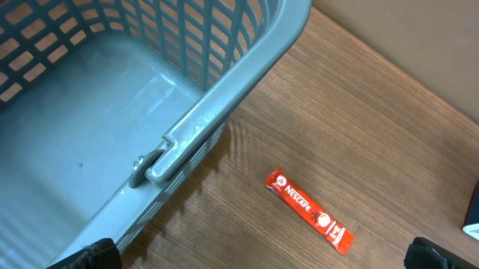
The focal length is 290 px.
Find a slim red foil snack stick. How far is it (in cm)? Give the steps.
Position in the image: (338, 235)
Edge pixels: (271, 174), (350, 246)
Apparent span = √((350 − 271)² + (246 − 174)²) = 107 px
True span ≈ 15.6 cm
Distance = focal length × true span / apparent span = 290 × 15.6 / 107 = 42.3 cm
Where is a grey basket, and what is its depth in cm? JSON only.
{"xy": [86, 93], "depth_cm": 38.9}
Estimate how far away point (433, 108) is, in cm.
50.9
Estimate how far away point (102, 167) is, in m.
0.371
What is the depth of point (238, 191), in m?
0.419
